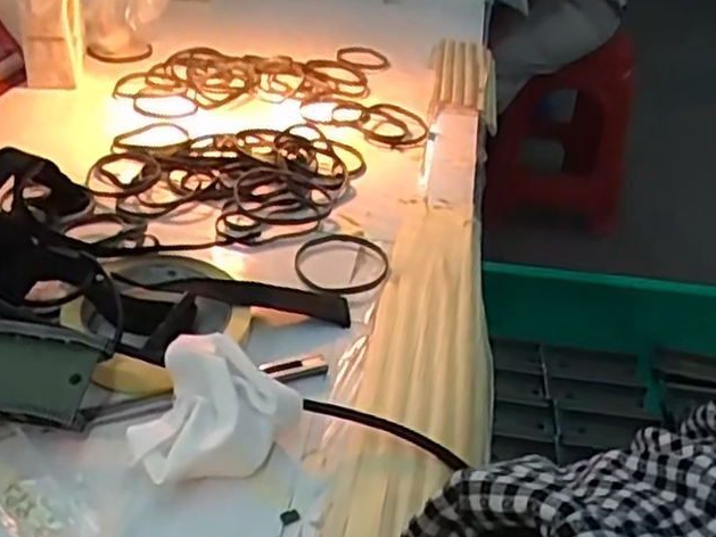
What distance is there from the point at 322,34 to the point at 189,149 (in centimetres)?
69.1

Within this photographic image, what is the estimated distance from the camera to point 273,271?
0.489 metres

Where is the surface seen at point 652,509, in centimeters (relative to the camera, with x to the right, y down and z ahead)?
(11.0, 9.0, 30.6)

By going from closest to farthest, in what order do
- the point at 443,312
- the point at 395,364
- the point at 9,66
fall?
the point at 395,364, the point at 443,312, the point at 9,66

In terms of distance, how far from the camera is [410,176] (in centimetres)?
63.6

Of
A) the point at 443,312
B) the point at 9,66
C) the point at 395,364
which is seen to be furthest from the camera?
the point at 9,66

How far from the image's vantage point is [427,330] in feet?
1.504

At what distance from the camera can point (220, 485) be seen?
363mm

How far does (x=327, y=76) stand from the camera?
776mm

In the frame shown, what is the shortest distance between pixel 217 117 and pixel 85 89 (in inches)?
4.83

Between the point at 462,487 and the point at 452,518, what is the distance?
0.012m

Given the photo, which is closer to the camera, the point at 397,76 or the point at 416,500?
the point at 416,500

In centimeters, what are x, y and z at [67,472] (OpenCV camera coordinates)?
(-12.8, 9.0, 35.5)

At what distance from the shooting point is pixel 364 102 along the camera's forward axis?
75.9 centimetres

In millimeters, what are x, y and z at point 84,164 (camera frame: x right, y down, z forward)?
(-218, -83, 643)

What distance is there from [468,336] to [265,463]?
0.492 feet

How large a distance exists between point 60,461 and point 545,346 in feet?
1.845

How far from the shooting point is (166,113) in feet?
2.284

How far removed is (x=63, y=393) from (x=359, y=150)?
0.359m

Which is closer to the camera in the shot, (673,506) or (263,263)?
(673,506)

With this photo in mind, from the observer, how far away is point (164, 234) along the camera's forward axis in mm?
530

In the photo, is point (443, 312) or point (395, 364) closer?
point (395, 364)

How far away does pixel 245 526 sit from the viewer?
0.345 metres
